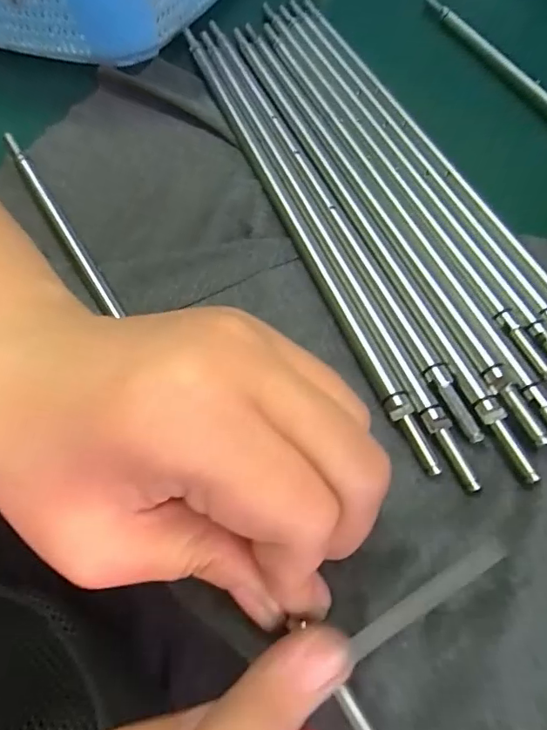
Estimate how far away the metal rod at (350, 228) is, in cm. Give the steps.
Edge pixels: (246, 26), (478, 490)
Actual size ≈ 22.0 cm
Apparent size = √((478 − 246)² + (490 − 26)²) = 519 px
Focal length ≈ 490 px
Distance = focal length × actual size ÷ apparent size = 490 × 22.0 ÷ 519 = 20.8 cm
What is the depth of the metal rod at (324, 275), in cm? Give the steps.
Edge pixels: (198, 39), (437, 475)
Actual size ≈ 21.2 cm
Apparent size = √((437 − 198)² + (475 − 39)²) = 497 px
Distance = focal length × actual size ÷ apparent size = 490 × 21.2 ÷ 497 = 20.9 cm
